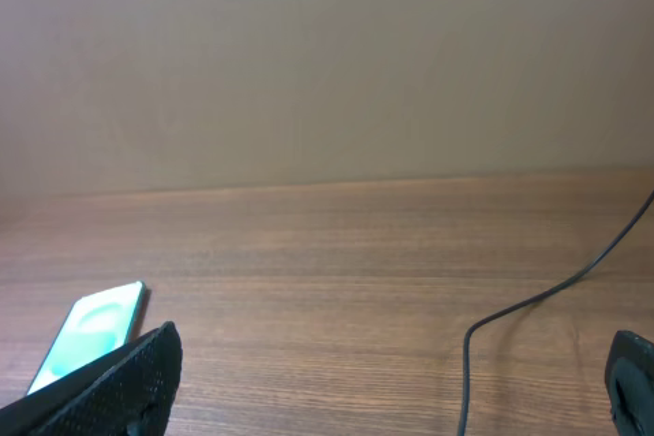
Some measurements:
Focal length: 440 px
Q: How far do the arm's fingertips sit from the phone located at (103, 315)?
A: 435 mm
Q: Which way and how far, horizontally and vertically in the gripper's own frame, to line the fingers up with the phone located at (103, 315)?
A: left 280 mm, down 212 mm
